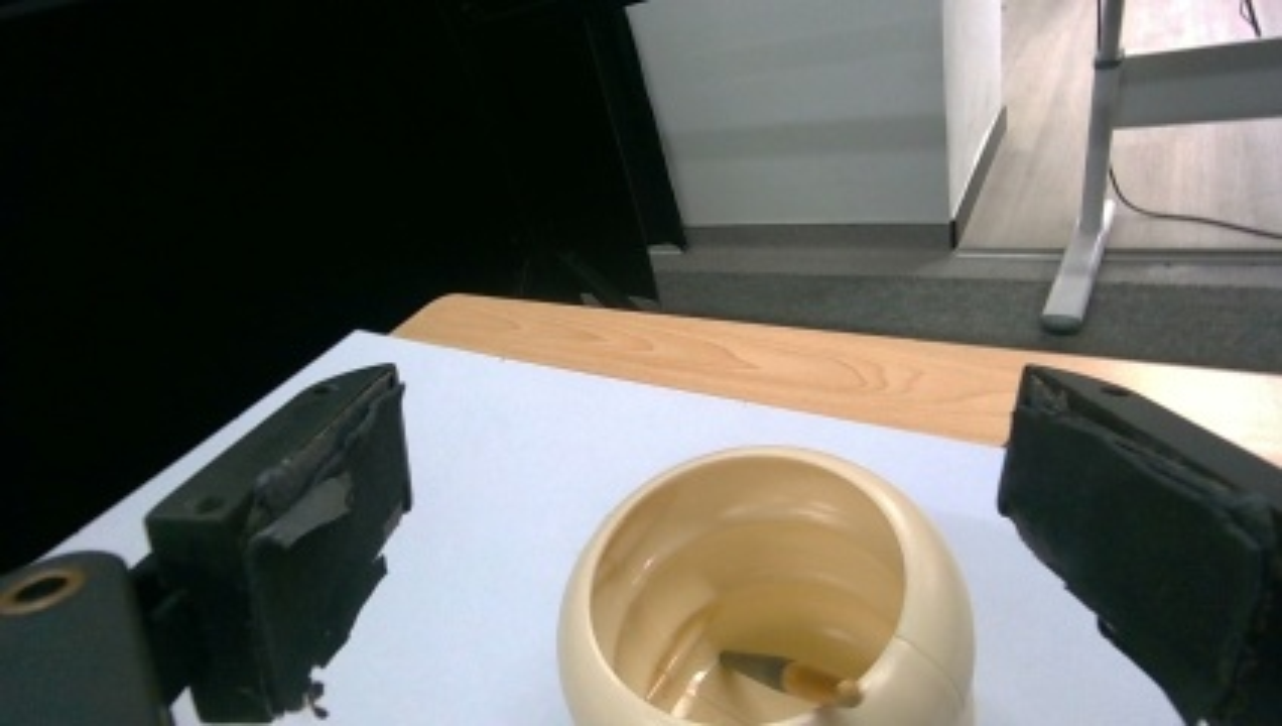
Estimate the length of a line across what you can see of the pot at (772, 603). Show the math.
Physical size ≈ 9.7 cm
Edge pixels: (566, 586), (966, 586)
Size in pixels = 966 − 566 = 400 px
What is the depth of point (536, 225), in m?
1.578
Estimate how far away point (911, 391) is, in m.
0.368
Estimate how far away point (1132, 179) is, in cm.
164.9
